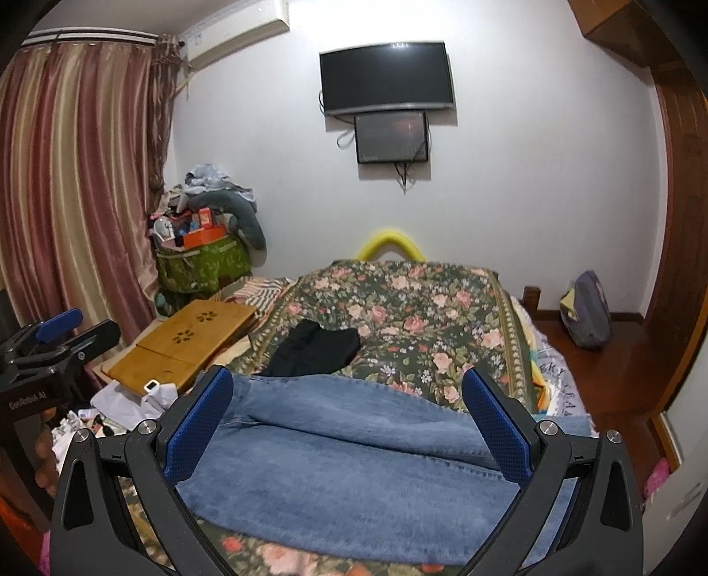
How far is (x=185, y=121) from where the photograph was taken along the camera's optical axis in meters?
1.596

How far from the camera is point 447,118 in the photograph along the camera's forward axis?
4.008 feet

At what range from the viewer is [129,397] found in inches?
23.78

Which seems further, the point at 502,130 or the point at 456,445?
the point at 502,130

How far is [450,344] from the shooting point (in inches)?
21.71

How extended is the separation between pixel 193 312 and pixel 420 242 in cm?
127.5

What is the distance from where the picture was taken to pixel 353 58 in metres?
1.130

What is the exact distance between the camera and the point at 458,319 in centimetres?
66.3

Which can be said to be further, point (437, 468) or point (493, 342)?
point (493, 342)

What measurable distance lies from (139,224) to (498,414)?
211.5 cm

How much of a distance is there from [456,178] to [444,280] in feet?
2.933

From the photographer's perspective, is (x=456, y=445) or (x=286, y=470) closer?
(x=286, y=470)

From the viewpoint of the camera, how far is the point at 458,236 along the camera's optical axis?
1500mm

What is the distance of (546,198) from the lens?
122.8cm

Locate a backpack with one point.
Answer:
(584, 310)

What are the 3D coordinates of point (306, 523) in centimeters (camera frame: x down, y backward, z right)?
(22.7, -19.5, -3.9)

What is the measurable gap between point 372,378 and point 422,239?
1.261 meters

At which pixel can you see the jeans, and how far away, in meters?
(354, 461), 0.293 meters

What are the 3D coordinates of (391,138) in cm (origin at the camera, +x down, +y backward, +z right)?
(-83.4, -129.6, 24.7)
